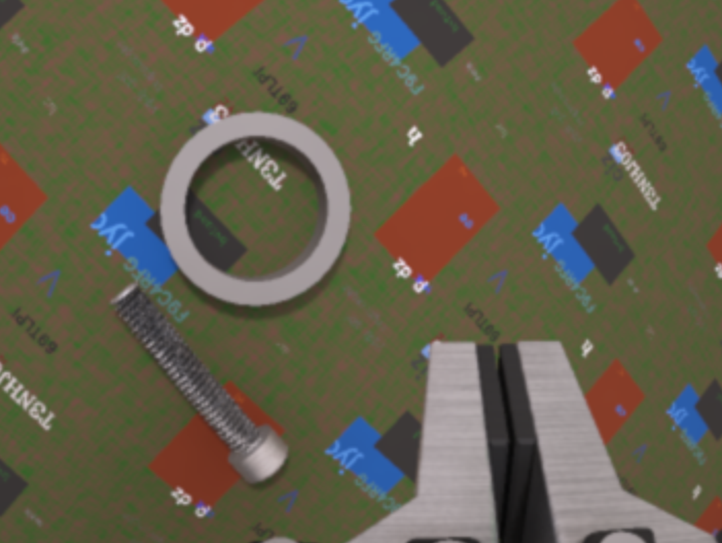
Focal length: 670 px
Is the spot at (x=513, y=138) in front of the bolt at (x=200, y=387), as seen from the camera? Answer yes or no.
no
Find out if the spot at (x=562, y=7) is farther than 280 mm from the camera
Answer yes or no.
yes
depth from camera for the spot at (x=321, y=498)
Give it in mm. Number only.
394
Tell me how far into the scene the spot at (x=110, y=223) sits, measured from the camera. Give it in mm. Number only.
344
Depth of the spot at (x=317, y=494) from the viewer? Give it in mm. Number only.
393
